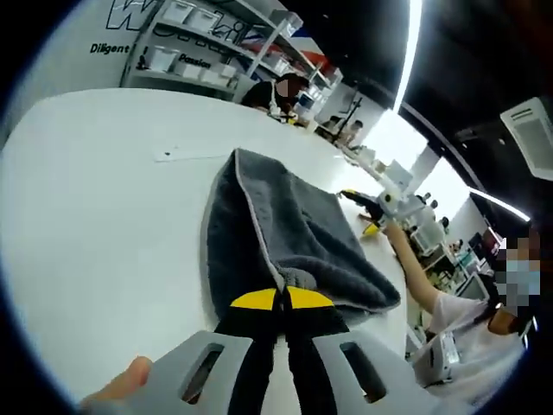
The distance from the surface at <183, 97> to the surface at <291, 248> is 73.1 cm.
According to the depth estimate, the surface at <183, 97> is 57.0 cm from the camera.
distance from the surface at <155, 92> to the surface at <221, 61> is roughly 242.5 cm
